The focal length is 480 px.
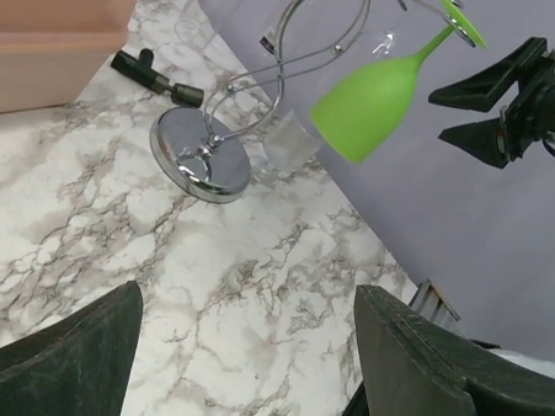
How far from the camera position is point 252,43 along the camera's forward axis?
89.2 centimetres

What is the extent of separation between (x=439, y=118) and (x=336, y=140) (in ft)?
1.11

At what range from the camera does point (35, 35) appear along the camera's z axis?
41.2 cm

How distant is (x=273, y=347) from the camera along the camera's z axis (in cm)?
55.2

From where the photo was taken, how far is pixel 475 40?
44.6 centimetres

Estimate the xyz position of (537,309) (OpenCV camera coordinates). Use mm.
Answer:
(427, 167, 783)

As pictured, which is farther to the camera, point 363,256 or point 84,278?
point 363,256

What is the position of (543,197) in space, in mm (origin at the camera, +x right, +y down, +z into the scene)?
(401, -15, 729)

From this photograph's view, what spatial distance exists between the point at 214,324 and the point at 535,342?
588 mm

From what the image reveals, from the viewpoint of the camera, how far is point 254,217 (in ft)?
2.17

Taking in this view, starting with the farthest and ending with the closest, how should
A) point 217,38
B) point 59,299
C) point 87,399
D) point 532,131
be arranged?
point 217,38, point 532,131, point 59,299, point 87,399

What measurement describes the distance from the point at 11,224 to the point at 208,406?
250 millimetres

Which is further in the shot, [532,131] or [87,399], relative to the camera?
[532,131]

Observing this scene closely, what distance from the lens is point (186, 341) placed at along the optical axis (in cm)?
48.1

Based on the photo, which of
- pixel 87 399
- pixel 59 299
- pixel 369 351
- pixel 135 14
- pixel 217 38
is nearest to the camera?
pixel 87 399

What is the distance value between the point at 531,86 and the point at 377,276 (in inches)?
14.60

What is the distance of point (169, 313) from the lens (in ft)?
1.60

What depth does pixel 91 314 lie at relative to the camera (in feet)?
0.36

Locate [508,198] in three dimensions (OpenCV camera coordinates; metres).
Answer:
(0.361, -0.014, 0.754)

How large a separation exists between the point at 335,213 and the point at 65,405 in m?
0.73

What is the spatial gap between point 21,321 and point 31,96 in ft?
0.77

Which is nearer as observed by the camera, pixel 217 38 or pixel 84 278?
pixel 84 278

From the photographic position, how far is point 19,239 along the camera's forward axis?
0.43 meters
